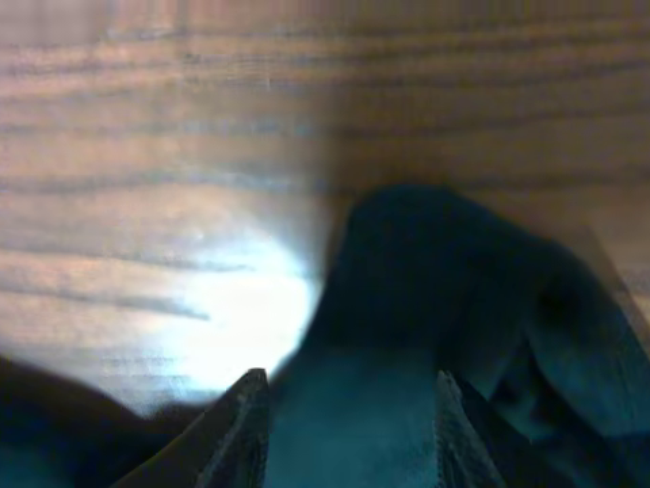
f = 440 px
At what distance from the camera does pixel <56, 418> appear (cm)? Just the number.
15.1
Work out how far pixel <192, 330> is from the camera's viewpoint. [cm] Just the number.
13.7
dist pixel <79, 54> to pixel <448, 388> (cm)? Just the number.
12.6
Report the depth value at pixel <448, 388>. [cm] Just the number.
9.0
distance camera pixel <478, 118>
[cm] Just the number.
11.3
